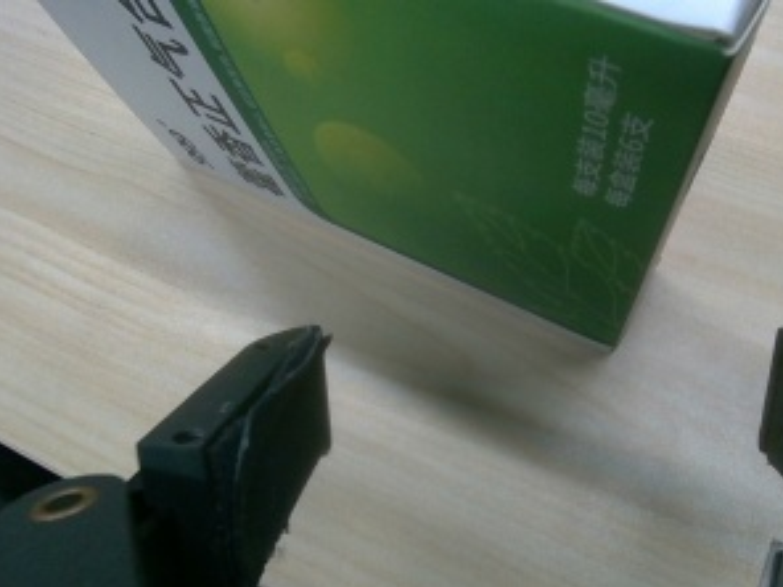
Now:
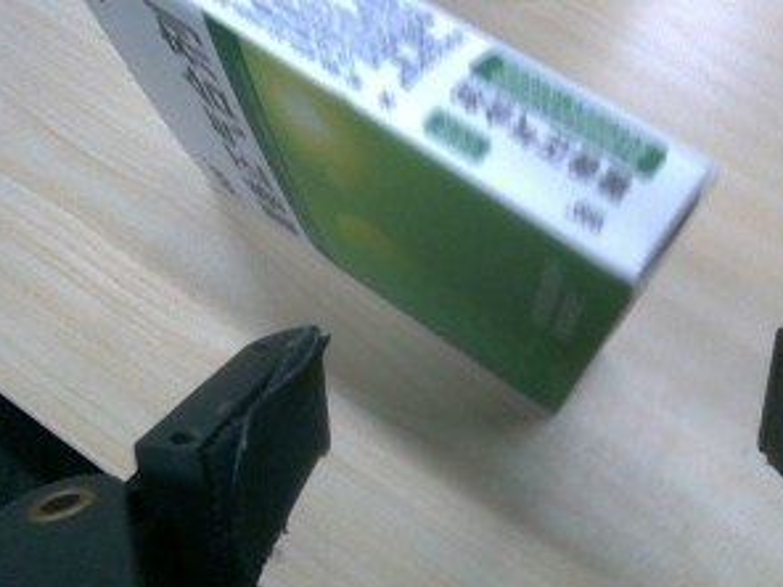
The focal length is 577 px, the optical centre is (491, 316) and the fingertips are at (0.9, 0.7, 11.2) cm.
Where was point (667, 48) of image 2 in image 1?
out of view
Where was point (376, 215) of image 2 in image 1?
[357, 105]
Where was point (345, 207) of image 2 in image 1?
[319, 111]
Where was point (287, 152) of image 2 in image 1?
[234, 47]
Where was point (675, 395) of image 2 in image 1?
[756, 308]
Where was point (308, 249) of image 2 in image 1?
[296, 210]
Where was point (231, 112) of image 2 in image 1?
[164, 18]
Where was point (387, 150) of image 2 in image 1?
out of view
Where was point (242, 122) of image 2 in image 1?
[179, 29]
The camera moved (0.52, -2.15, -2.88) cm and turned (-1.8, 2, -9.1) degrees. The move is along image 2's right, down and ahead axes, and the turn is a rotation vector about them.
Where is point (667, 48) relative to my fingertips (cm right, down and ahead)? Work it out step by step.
In image 1: out of view, so can't triangulate
Depth ≈ 23.4 cm
Right of the camera = (x - centre x) * depth / focal length = (667 - 491) * 23.4 / 577 = 7.1 cm
Down from the camera = (y - centre y) * depth / focal length = (48 - 316) * 23.4 / 577 = -10.9 cm
Offset = (right, down, depth) - fingertips = (7.1, -10.9, 23.4) - (0.9, 0.7, 11.2) = (6.2, -11.6, 12.2) cm
Would the fingertips close on that exact spot? no
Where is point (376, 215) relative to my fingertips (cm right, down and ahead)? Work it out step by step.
In image 1: (357, 105)
Lens distortion: small
Without the rotation = (357, 105) rotated by (1.8, -2, 9.1) degrees = (371, 62)
Disparity in y = 62 - 215 = -153 px
Pixels from centre = 62 - 316 = -254 px
Depth = (focal length * move down - pixels from centre * move ahead) / disparity = (577 * (-2.15) - (-254) * (-2.88)) / (-153) = (-1240.55 - 731.52) / (-153) = -1972.07 / (-153) = 12.9 cm
Right of the camera = (x - centre x) * depth / focal length = (376 - 491) * 12.9 / 577 = -2.6 cm
Down from the camera = (y - centre y) * depth / focal length = (215 - 316) * 12.9 / 577 = -2.3 cm
Offset = (right, down, depth) - fingertips = (-2.6, -2.3, 12.9) - (0.9, 0.7, 11.2) = (-3.5, -3.0, 1.7) cm
Would the fingertips close on that exact spot? no
